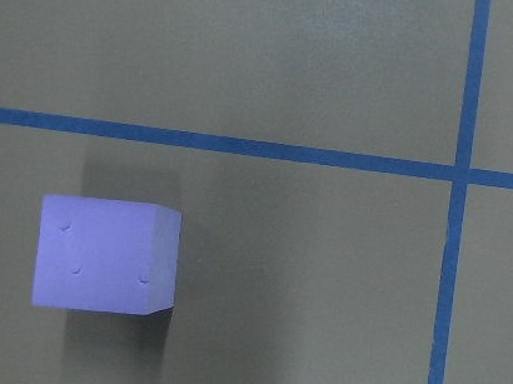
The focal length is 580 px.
Input: Determine whether the purple block at (108, 253) is narrower than 20 centimeters. Return a boolean.
Output: True
Input: please estimate depth for the purple block at (108, 253)
[centimeters] A rough figure will do. Just the number.
Output: 31
